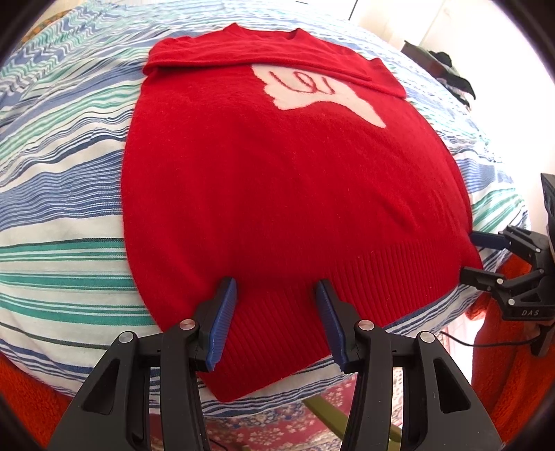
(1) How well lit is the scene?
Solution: Brightly lit
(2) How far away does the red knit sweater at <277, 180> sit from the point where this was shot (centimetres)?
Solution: 12.3 centimetres from the camera.
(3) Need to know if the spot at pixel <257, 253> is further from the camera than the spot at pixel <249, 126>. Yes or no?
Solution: no
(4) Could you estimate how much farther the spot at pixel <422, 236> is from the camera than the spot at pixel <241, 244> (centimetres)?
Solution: The spot at pixel <422, 236> is 2.7 centimetres farther back.
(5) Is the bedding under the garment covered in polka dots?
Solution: No, it has wavy stripes.
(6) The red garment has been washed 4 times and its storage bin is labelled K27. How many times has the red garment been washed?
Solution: 4 times
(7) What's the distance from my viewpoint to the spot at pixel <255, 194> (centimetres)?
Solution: 11.7 centimetres, roughly.
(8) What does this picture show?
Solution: A red garment lies spread out on striped bedding, with two dark gripper fingers in front of it and another black robotic gripper at the right edge.
